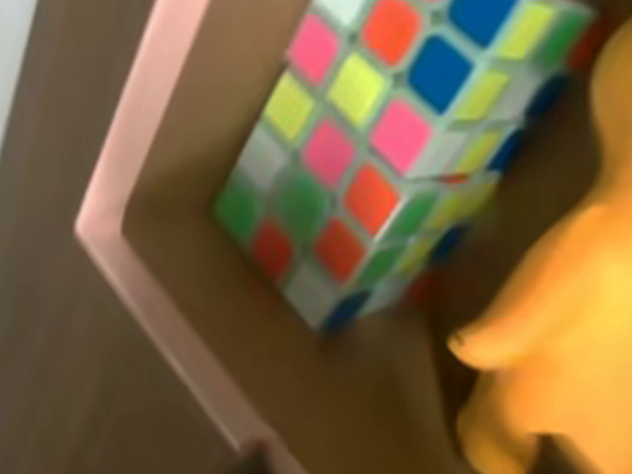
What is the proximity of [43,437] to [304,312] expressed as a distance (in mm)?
321

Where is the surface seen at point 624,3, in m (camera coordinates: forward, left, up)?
(0.187, -0.089, 0.067)

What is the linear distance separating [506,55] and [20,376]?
41.3cm

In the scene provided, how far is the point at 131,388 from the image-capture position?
386mm

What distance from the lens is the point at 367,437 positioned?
0.186 m

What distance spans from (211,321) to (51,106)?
26.0 cm

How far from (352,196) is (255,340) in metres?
0.048

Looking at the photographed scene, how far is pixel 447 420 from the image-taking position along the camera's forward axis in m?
0.207

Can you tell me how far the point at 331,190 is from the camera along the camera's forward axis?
0.642ft

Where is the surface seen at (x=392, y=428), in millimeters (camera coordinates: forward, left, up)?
(193, -22, -54)

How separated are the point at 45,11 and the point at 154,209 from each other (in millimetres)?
240

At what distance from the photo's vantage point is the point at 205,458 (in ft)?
1.152

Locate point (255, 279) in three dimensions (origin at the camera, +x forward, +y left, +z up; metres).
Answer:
(0.216, 0.018, -0.013)

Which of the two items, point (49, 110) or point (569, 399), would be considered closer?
point (569, 399)

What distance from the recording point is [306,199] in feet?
0.664

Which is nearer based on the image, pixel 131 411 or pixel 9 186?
pixel 131 411

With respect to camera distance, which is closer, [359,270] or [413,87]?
[413,87]

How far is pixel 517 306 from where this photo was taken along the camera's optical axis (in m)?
0.145

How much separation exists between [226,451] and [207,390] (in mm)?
174

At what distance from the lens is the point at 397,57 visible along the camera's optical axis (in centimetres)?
17.4

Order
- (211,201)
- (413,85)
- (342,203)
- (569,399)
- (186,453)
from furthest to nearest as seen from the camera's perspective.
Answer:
(186,453) → (211,201) → (342,203) → (413,85) → (569,399)

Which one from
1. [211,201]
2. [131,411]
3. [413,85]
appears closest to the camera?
[413,85]

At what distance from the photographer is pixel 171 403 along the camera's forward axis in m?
0.363
